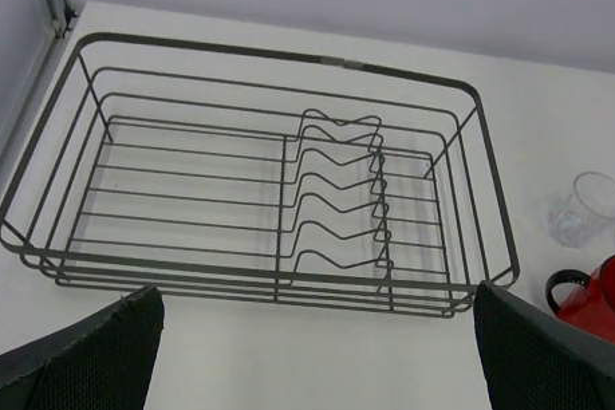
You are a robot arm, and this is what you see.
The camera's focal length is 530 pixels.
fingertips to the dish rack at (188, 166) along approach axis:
13.1 inches
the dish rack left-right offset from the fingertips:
Left 5.5 inches
